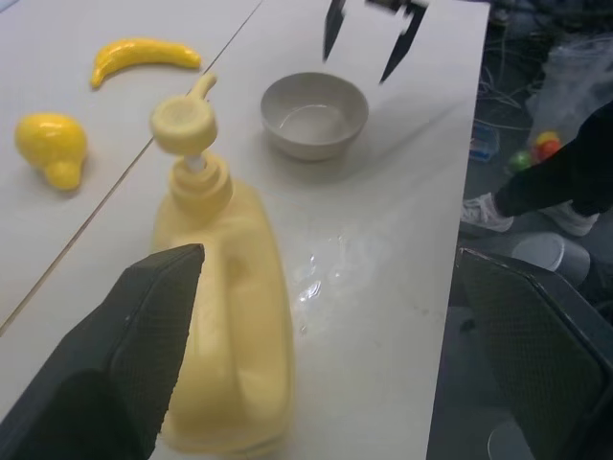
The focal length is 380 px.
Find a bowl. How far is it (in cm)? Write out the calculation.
Position in the image: (313, 112)
Edge pixels: (261, 116), (367, 116)
Size in pixels = 367 − 261 = 106 px
Physical size ≈ 11.7 cm
Distance = focal length × physical size / size in pixels = 380 × 11.7 / 106 = 41.9 cm
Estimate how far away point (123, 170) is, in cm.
39.4
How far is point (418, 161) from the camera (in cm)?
43.3
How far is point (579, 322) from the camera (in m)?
0.064
